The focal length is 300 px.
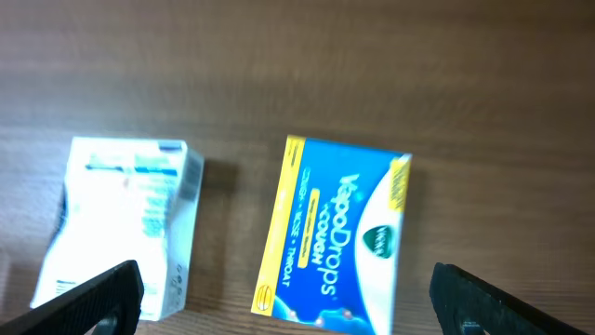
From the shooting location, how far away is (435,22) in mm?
251

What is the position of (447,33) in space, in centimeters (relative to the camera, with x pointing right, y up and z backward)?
(12.6, 11.0, -24.7)

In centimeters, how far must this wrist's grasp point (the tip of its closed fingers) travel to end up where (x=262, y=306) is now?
9.6

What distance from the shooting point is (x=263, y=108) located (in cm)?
23.8

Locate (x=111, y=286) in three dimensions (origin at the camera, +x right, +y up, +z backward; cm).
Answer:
(-4.8, -3.1, -7.8)

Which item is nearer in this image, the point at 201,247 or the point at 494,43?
the point at 201,247

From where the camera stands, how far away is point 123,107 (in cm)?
24.5

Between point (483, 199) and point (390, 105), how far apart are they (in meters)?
0.095

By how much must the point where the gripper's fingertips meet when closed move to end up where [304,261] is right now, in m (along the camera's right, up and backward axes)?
(0.006, -0.021, -0.084)

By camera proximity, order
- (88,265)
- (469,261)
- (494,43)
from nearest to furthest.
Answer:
(88,265) → (469,261) → (494,43)

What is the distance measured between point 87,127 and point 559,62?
0.379 m

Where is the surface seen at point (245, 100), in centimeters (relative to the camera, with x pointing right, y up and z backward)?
(-3.9, 5.2, -24.1)

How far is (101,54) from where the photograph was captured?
0.853ft

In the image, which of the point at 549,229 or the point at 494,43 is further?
the point at 494,43

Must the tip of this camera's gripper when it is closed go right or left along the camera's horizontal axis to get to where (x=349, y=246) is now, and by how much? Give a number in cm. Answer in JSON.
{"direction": "right", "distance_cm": 3.2}

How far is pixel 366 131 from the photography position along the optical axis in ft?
0.751

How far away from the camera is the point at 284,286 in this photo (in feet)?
0.580

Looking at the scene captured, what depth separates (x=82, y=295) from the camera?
0.069 meters

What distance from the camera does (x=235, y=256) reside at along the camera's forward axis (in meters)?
0.210

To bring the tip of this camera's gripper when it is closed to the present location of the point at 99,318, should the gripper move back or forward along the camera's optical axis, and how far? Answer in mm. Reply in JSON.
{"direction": "back", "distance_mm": 21}

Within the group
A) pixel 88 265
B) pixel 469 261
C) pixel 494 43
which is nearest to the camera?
pixel 88 265

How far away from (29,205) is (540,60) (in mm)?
413

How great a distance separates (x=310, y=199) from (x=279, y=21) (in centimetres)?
16.3

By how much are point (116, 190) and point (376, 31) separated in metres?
0.229

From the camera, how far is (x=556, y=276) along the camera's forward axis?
0.643ft

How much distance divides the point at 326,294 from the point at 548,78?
236 mm

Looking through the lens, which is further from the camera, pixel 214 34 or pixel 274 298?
pixel 214 34
